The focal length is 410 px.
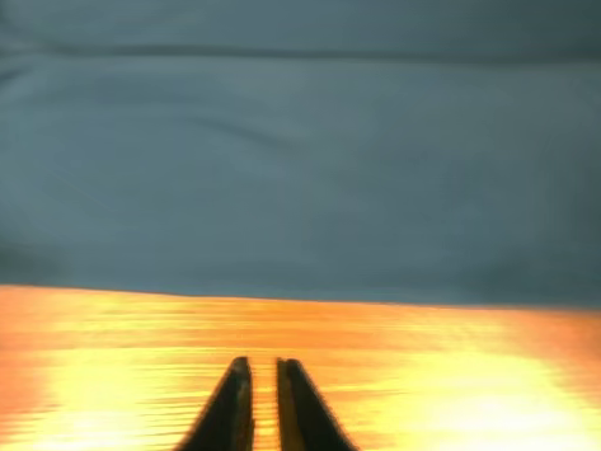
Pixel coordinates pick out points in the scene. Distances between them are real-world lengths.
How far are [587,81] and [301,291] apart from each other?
0.251 meters

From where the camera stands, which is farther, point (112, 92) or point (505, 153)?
point (505, 153)

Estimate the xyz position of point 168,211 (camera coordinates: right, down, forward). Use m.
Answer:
(-0.093, -0.010, 0.284)

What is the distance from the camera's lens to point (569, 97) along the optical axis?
30.2cm

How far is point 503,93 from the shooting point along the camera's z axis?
29.8 cm

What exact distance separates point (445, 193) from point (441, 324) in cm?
9.5

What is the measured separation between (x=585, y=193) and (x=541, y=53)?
10.4 centimetres

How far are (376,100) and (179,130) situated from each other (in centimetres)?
13.9

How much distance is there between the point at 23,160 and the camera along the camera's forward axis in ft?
0.896

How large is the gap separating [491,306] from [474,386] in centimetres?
6.1

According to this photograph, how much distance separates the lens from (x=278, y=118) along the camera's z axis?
0.286 metres

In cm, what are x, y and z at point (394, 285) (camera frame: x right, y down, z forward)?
(6.7, 4.3, 30.1)

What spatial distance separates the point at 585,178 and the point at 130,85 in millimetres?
329

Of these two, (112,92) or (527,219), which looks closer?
(112,92)

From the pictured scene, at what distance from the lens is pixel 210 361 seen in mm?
293

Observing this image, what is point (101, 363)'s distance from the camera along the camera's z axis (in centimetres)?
28.6

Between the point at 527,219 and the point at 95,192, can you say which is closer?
the point at 95,192

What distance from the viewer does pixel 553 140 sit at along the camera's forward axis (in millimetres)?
304

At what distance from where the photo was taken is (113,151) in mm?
278

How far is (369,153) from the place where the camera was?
0.962ft

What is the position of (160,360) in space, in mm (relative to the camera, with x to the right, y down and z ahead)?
(-101, 97, 290)
